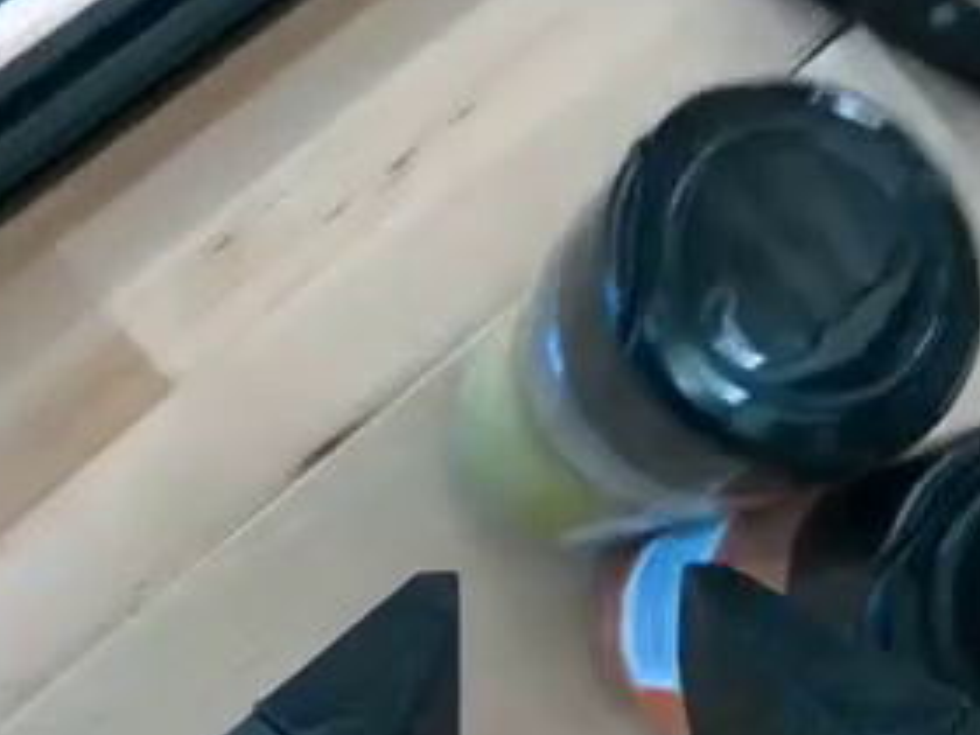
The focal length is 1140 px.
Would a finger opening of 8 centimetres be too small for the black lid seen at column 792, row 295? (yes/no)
No
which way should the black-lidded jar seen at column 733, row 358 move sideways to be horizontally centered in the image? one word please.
left
